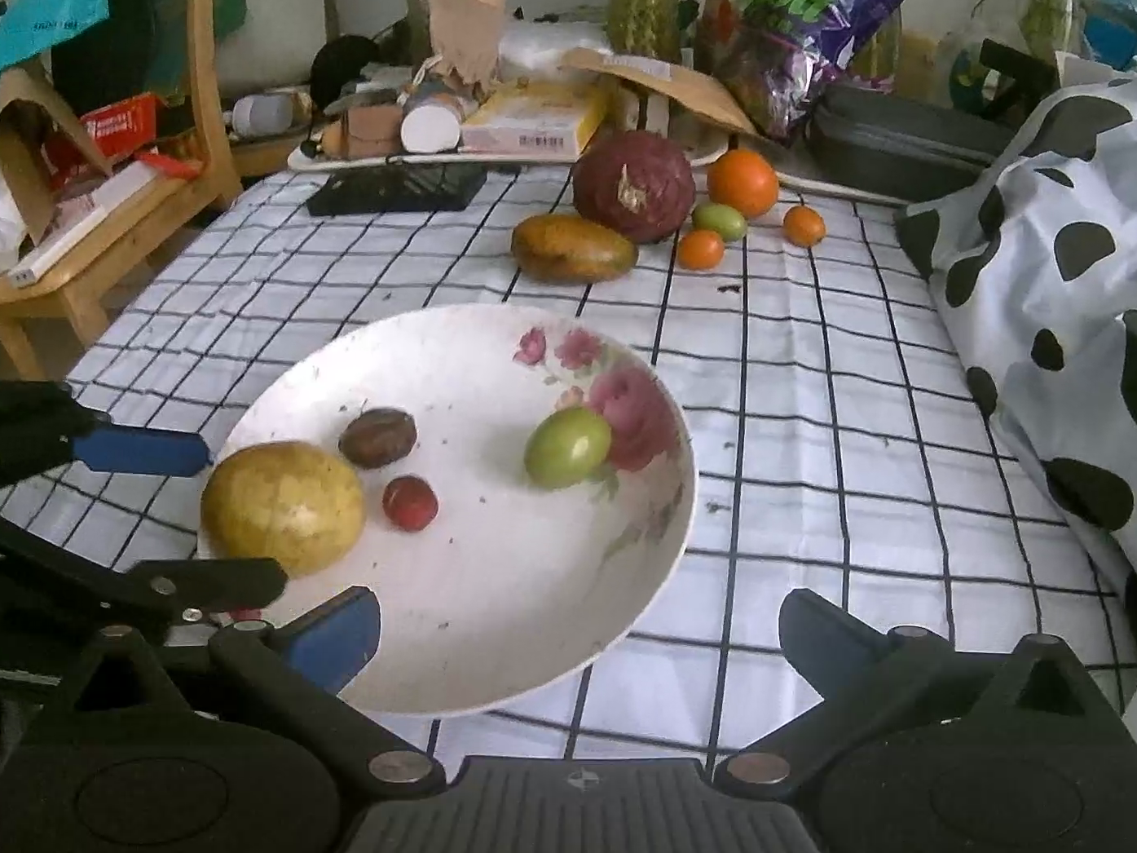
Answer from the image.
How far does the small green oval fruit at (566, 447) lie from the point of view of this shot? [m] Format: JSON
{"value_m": 0.237}
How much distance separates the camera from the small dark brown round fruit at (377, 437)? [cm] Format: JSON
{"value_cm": 24.8}
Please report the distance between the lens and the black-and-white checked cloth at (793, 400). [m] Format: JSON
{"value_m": 0.287}
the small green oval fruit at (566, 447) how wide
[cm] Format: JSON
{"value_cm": 3.7}
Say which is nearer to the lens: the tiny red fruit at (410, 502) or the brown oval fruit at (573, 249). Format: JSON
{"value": "tiny red fruit"}
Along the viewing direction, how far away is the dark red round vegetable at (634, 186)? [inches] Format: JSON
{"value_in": 13.5}
